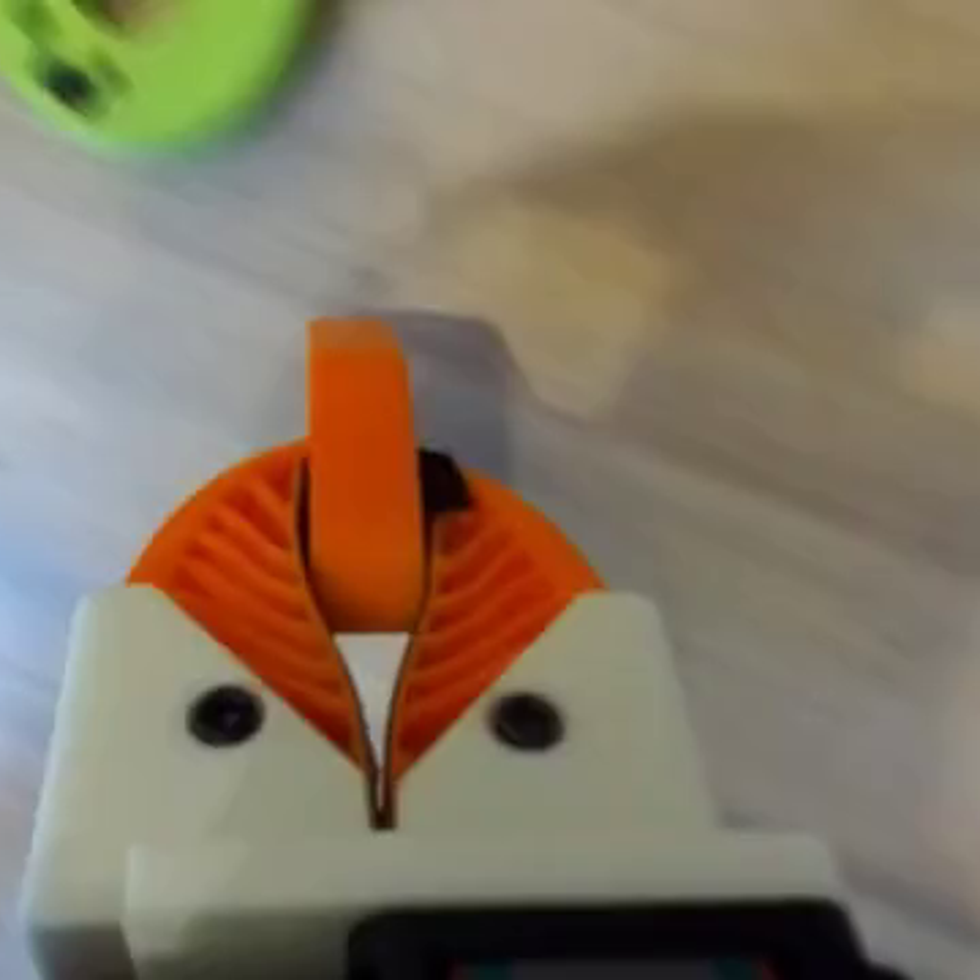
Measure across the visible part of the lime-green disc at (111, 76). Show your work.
True span: about 7.3 cm
Edges: (6, 76), (281, 76)
Span in the image = 281 - 6 = 275 px
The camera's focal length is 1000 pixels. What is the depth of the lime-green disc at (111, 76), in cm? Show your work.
Depth = focal length * true span / span in the image = 1000 * 7.3 / 275 = 26.5 cm
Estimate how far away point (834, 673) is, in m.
0.267
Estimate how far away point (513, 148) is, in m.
0.256
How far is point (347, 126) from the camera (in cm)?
26.3
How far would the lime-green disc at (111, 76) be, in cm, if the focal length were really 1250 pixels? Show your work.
Depth = focal length * true span / span in the image = 1250 * 7.3 / 275 = 33.2 cm
